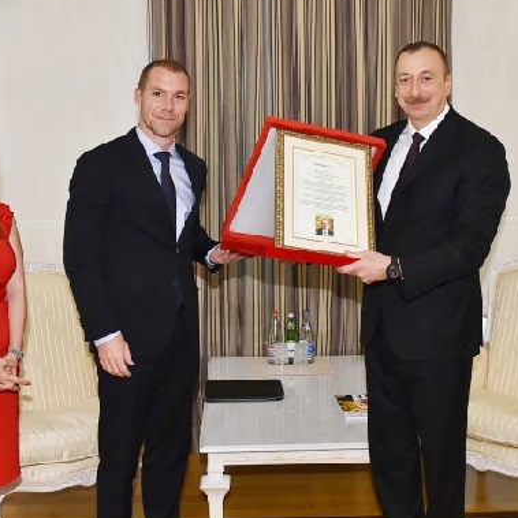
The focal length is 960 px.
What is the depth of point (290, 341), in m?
4.988
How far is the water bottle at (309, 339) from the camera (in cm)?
505.9
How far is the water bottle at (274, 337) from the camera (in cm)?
509.4
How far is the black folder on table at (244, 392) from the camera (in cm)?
421.1
